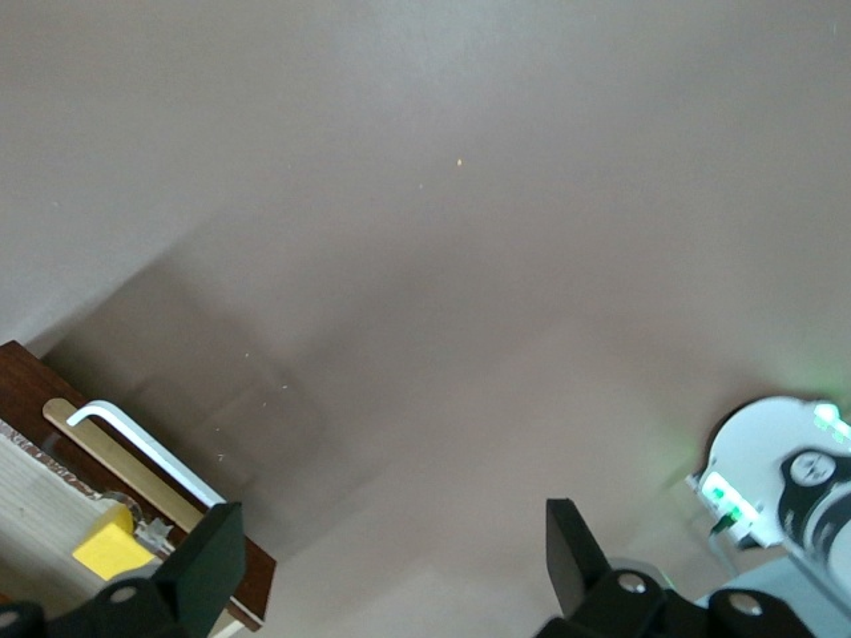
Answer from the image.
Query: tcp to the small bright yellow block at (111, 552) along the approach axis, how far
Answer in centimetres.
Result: 26
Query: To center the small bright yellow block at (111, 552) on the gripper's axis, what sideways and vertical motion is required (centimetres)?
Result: left 26 and down 17
